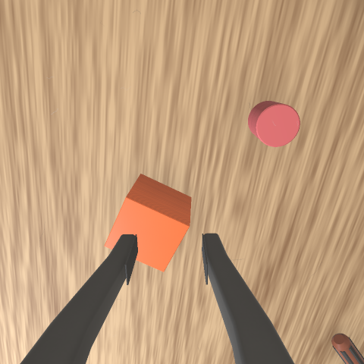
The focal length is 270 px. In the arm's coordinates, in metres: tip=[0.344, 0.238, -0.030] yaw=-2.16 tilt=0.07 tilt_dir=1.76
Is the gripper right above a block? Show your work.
Block: at (153, 221)
Where the gripper would land: (171, 234)
Error right in the picture ≈ -0.010 m
Error up in the picture ≈ 0.010 m
Picture right, in the arm's axes = (cos(yaw), sin(yaw)) = (cos(-2.16), sin(-2.16)) = (-0.556, -0.831)
Picture up, in the arm's axes = (-sin(yaw), cos(yaw)) = (0.831, -0.556)
Move = error right * picture right + error up * picture up = -0.010 * (-0.556, -0.831) + 0.010 * (0.831, -0.556) = (0.014, 0.003) m
Goal = tip + move = (0.344, 0.238) + (0.014, 0.003) = (0.358, 0.241) m
Length of the move = sqrt(0.014^2 + 0.003^2) = 0.014 m
Lined up (within 0.02 m)? 0.014 < 0.02, so yes
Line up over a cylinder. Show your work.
Cylinder: at (274, 123)
Where the gripper would land: (171, 234)
Error right in the picture ≈ 0.061 m
Error up in the picture ≈ 0.066 m
Picture right, in the arm's axes = (cos(yaw), sin(yaw)) = (cos(-2.16), sin(-2.16)) = (-0.556, -0.831)
Picture up, in the arm's axes = (-sin(yaw), cos(yaw)) = (0.831, -0.556)
Move = error right * picture right + error up * picture up = 0.061 * (-0.556, -0.831) + 0.066 * (0.831, -0.556) = (0.021, -0.087) m
Goal = tip + move = (0.344, 0.238) + (0.021, -0.087) = (0.365, 0.151) m
Length of the move = sqrt(0.021^2 + (-0.087)^2) = 0.089 m
Already lined up (within 0.02 m)? 0.089 >= 0.02, so no
